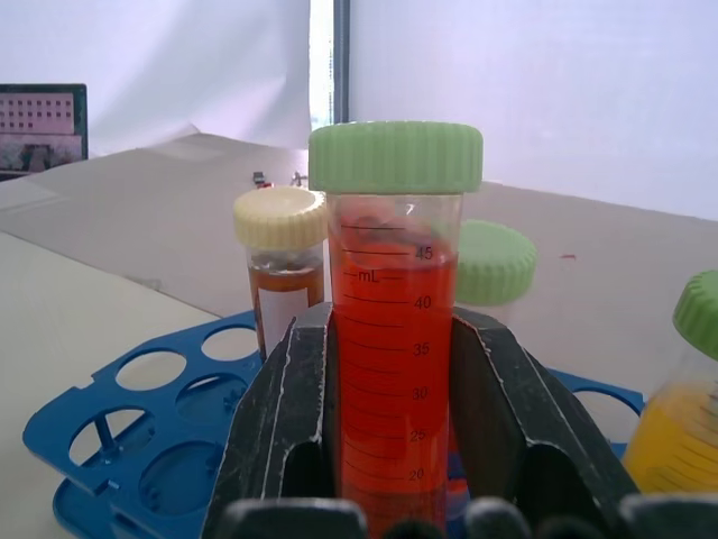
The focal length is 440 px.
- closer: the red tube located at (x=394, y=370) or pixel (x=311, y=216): the red tube located at (x=394, y=370)
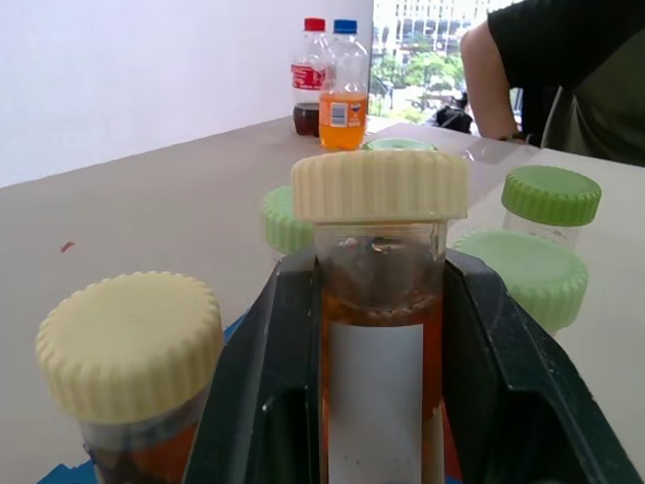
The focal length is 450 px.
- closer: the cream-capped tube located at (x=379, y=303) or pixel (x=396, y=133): the cream-capped tube located at (x=379, y=303)
